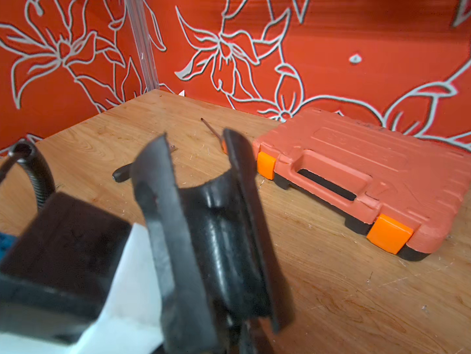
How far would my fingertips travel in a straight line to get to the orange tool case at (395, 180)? 31.5 cm
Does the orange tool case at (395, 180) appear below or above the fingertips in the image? above
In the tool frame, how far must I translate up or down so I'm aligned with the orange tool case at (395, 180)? 3.0 cm down
